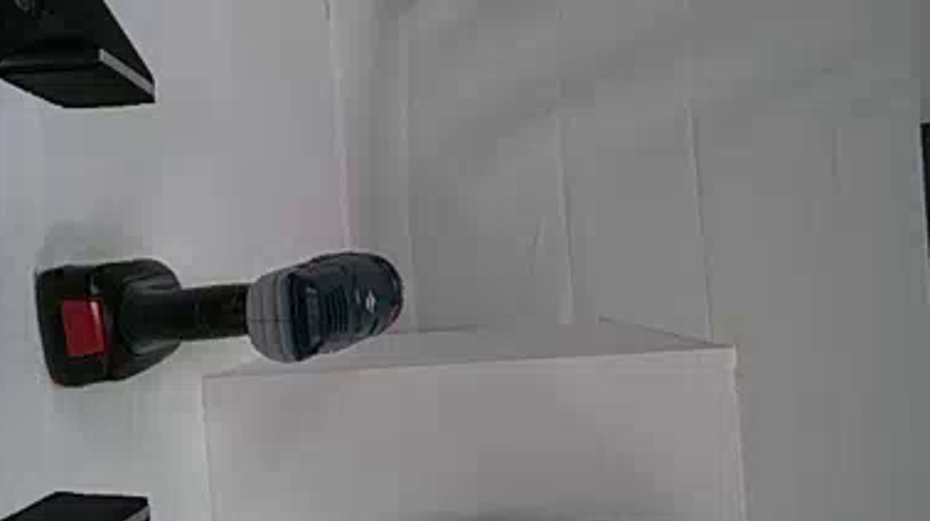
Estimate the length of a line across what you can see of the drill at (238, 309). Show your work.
Actual size ≈ 18.7 cm
Opposite edges: (41, 329), (401, 293)
Apparent size = sqrt((401 - 41)^2 + (329 - 293)^2) = 362 px
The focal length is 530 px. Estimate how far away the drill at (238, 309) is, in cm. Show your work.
Depth = focal length * actual size / apparent size = 530 * 18.7 / 362 = 27.4 cm
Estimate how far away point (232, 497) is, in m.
0.42
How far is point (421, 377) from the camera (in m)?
0.41
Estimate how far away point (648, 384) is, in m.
0.39
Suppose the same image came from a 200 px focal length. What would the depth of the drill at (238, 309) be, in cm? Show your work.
Depth = focal length * actual size / apparent size = 200 * 18.7 / 362 = 10.3 cm
